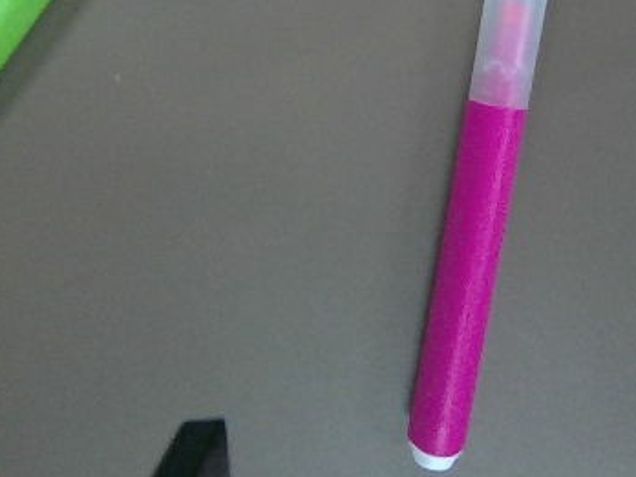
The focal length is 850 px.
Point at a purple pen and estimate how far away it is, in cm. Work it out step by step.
Pixel: (485, 156)
Edge pixels: (448, 211), (505, 222)
Apparent size = √((505 - 448)² + (222 - 211)²) = 58 px
Actual size ≈ 1.5 cm
Distance = focal length × actual size / apparent size = 850 × 1.5 / 58 = 22.0 cm
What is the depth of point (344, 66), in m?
0.22
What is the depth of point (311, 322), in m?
0.23
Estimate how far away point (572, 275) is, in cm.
22.6
